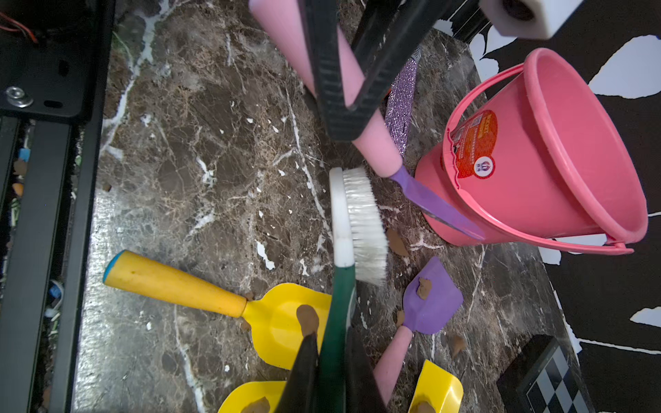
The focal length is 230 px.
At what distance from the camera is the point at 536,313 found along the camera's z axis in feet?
1.383

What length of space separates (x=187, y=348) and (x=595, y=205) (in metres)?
0.363

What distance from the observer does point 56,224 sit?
0.589 feet

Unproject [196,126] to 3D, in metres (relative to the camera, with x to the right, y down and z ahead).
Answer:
(-0.140, -0.086, 0.247)

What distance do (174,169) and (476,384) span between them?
0.450 meters

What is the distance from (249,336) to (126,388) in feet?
0.298

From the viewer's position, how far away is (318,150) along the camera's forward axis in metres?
0.307

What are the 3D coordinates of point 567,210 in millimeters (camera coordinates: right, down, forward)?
(225, -2, 217)

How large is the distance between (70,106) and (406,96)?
1.279ft

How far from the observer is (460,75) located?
1.799ft

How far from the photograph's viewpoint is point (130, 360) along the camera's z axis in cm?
17.8

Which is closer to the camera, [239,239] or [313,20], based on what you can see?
[313,20]

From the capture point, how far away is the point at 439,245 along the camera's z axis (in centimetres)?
36.0

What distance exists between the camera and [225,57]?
0.284 metres

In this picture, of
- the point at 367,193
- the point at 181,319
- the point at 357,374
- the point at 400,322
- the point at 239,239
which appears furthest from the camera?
the point at 400,322

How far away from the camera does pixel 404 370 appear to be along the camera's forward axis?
27.6 cm

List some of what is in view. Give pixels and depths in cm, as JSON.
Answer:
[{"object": "brush", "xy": [361, 222], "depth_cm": 12.8}]

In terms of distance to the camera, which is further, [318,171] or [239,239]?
[318,171]
